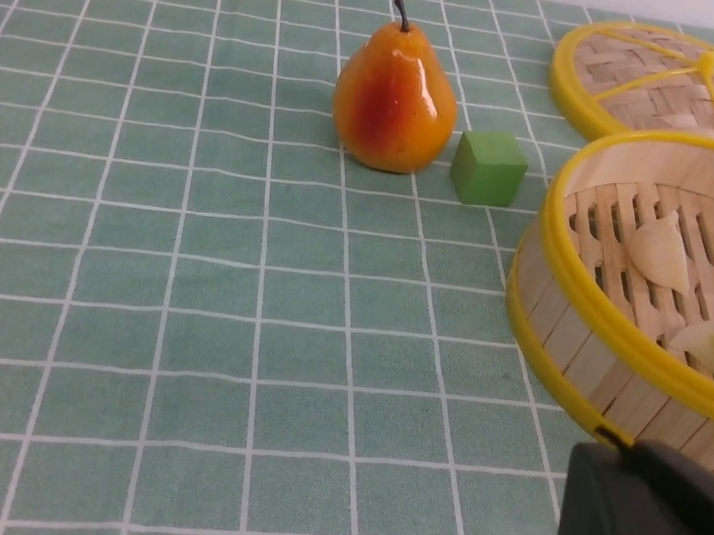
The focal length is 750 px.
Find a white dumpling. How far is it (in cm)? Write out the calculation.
Location: (656, 255)
Edge pixels: (650, 220), (663, 287)
Size in the image = sqrt((663 - 650)^2 + (287 - 220)^2) = 68 px
True size: about 4.0 cm
Distance = focal length * true size / size in the image = 750 * 4.0 / 68 = 44.1 cm
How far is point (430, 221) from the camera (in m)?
0.472
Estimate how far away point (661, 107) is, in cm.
56.7
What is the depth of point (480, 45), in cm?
63.7
